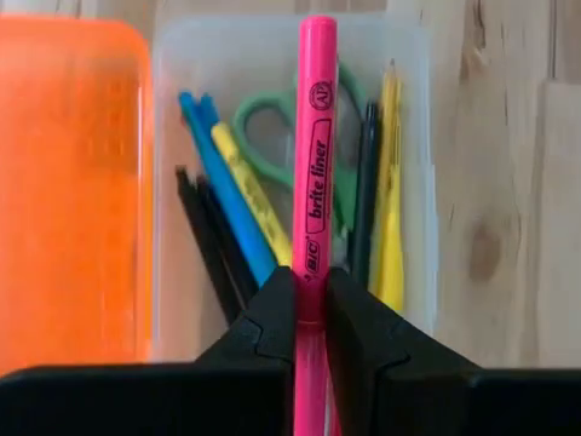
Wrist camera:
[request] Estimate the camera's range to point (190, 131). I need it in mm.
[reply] I'd estimate 211 mm.
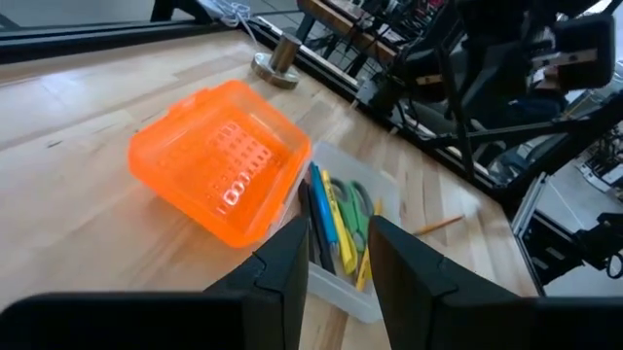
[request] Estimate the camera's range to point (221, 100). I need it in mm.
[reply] I'd estimate 395 mm.
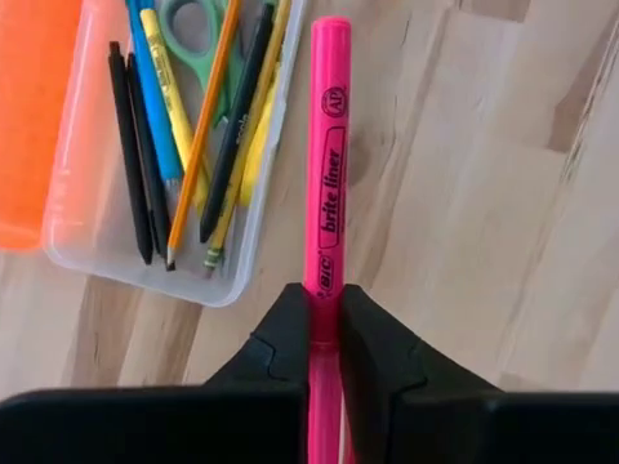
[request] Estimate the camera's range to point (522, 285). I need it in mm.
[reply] I'd estimate 240 mm.
